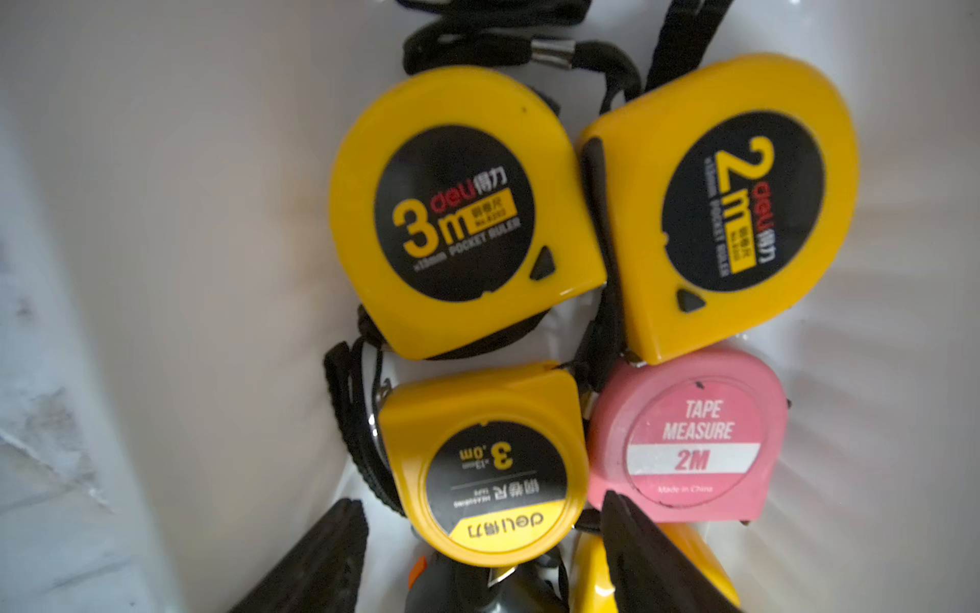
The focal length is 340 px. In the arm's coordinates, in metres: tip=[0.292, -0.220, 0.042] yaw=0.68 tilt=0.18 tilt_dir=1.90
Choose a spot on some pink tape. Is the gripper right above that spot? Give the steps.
Pink tape: pixel (689, 434)
Going straight down, the gripper lands at: (484, 504)
Gap right in the image ≈ 0.062 m
Gap up in the image ≈ 0.014 m
Image right, in the arm's axes = (cos(yaw), sin(yaw)) = (cos(0.68), sin(0.68)) = (0.778, 0.629)
Image up, in the arm's axes = (-sin(yaw), cos(yaw)) = (-0.629, 0.778)
Move = gap right × image right + gap up × image up = 0.062 × (0.778, 0.629) + 0.014 × (-0.629, 0.778) = (0.039, 0.050) m
Goal = tip + move = (0.292, -0.220) + (0.039, 0.050) = (0.331, -0.170) m
Distance to move = √(0.039² + 0.050²) = 0.063 m
Lined up (within 0.02 m)? 0.063 ≥ 0.02, so no
